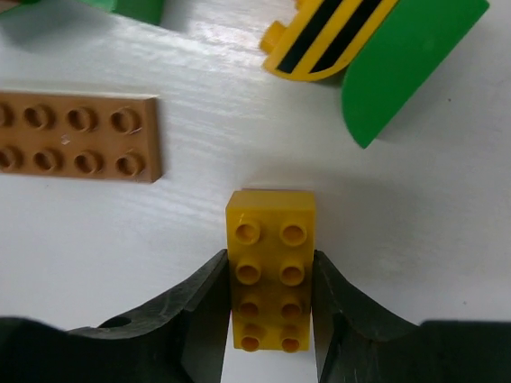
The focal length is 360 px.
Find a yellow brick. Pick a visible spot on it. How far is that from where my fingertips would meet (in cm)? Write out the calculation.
Where the fingertips would meet: pixel (271, 259), depth ≈ 14.9 cm
Yellow brick: pixel (270, 223), depth ≈ 12.4 cm
Forward = object depth - fingertip depth = 12.4 - 14.9 = -2.5 cm
Right of the fingertips ≈ 0.1 cm
Down from the fingertips ≈ -1.6 cm
Straight-line distance = √(forward² + right² + down²) = √((-2.5)² + 0.1² + (-1.6)²) = 3.0 cm
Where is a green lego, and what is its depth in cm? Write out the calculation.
Pixel: (420, 31)
Edges: (376, 32), (427, 77)
Span in pixels = √((427 - 376)² + (77 - 32)²) = 68 px
Real span ≈ 1.9 cm
Distance = focal length × real span / span in pixels = 360 × 1.9 / 68 = 10.1 cm
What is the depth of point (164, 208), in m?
0.15
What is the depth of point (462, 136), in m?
0.13
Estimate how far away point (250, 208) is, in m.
0.12
